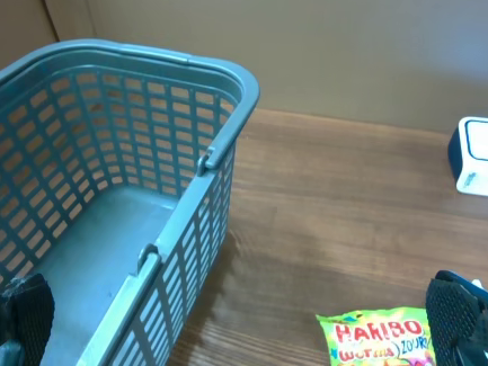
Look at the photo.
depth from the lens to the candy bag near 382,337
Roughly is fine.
Around 434 mm.

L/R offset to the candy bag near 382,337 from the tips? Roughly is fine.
168 mm to the right.

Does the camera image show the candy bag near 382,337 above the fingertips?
No.

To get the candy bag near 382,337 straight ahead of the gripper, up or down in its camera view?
Down.

